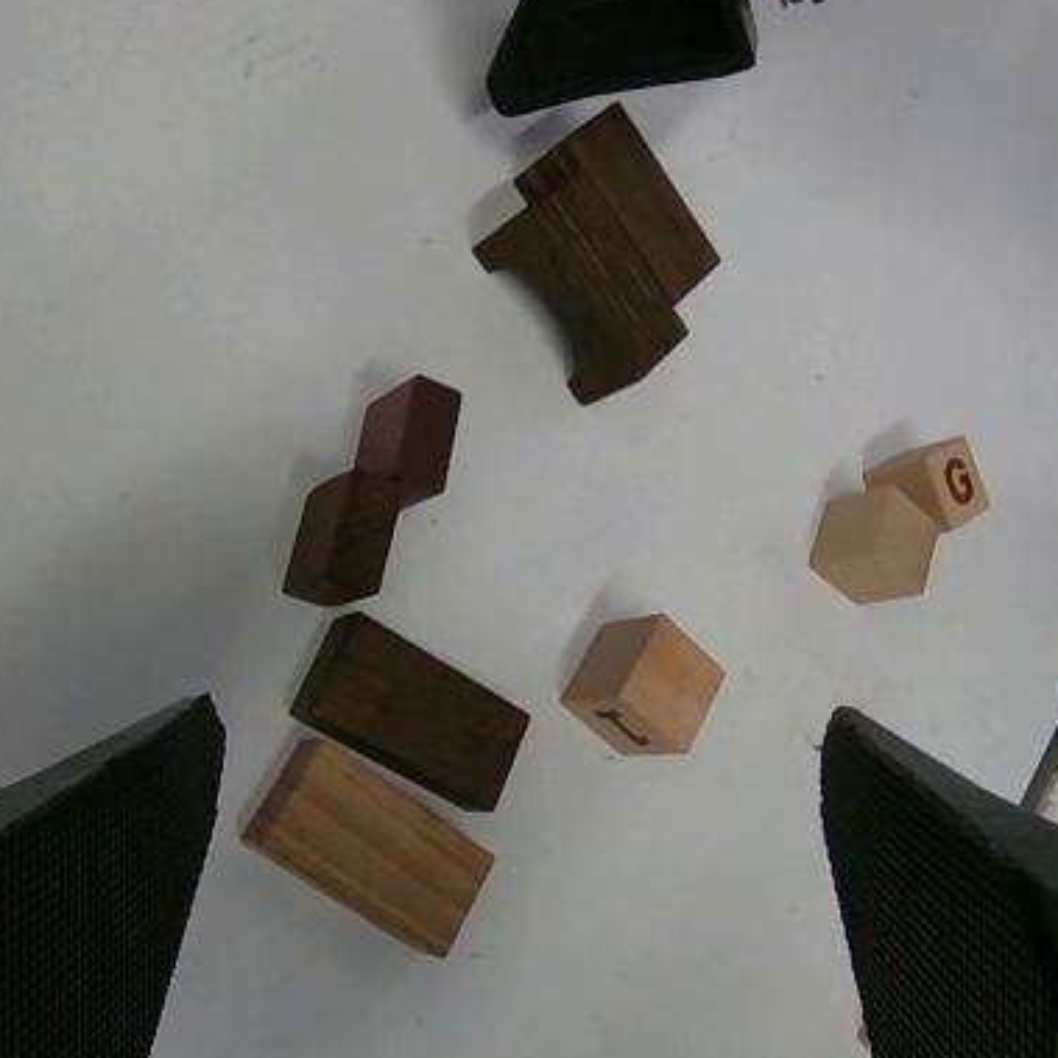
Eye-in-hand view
**Question:** How wide must the gripper open to fit around one of the wood blocks?
**Answer:** One of the wood blocks measures 3.1 cm across.

**Question:** Figure out the length of one of the wood blocks.
**Answer:** Physically, the wood blocks are about 6.1 cm in length.

